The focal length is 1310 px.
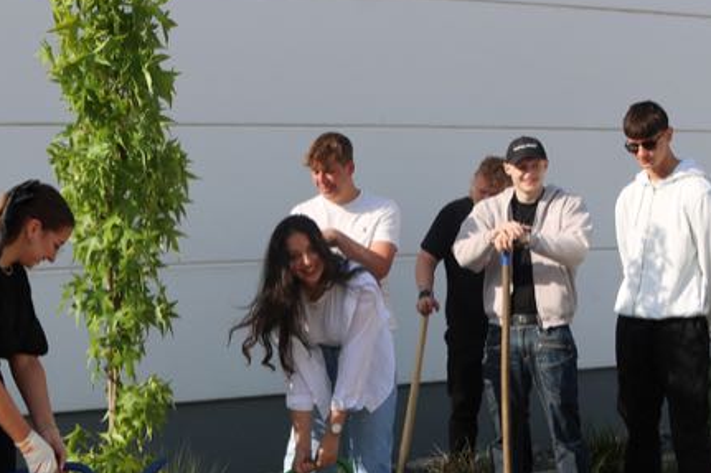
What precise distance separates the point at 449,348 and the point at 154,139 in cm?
310

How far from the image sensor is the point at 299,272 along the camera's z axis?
5.26m

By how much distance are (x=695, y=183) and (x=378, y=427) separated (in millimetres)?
1949

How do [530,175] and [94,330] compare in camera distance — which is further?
[530,175]

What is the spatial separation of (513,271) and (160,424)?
7.48 feet

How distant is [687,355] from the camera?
6.19 m

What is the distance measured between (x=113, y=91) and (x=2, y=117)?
9.75 ft

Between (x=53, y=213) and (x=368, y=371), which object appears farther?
(x=368, y=371)

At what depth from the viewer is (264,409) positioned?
8282 millimetres

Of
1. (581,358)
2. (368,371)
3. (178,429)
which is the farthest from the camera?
(581,358)

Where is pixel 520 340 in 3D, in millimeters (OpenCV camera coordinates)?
(821, 522, 6554)

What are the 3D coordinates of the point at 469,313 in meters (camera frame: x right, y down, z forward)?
(0.64, 0.44, 7.37)

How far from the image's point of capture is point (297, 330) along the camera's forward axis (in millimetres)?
5302

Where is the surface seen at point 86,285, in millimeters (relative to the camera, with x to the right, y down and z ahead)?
(-1017, 187, 4890)

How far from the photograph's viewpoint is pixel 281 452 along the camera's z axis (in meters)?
8.38

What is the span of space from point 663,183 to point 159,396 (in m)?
2.75

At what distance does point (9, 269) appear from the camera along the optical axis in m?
4.39

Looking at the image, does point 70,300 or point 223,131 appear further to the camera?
point 223,131

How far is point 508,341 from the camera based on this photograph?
6.42m

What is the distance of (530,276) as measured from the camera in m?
6.52

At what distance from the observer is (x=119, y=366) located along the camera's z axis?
4936mm

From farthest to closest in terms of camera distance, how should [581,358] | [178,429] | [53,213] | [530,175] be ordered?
[581,358]
[178,429]
[530,175]
[53,213]

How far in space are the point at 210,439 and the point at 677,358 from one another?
3132mm
